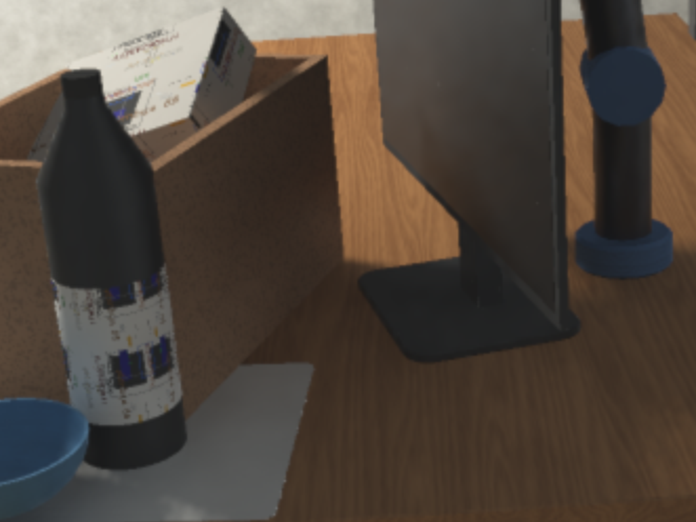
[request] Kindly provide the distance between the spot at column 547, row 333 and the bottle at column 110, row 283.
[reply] 0.42 meters
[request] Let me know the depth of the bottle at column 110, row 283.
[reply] 1.14 meters
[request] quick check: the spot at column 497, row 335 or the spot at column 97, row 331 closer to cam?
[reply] the spot at column 97, row 331
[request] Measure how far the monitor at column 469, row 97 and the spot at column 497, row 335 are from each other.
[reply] 0.22 meters
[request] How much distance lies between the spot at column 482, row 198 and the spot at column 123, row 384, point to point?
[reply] 0.36 meters
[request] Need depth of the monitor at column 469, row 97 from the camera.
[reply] 1.30 meters
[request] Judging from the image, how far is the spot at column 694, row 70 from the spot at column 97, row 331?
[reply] 1.31 meters
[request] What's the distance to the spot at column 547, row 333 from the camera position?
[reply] 1.35 meters
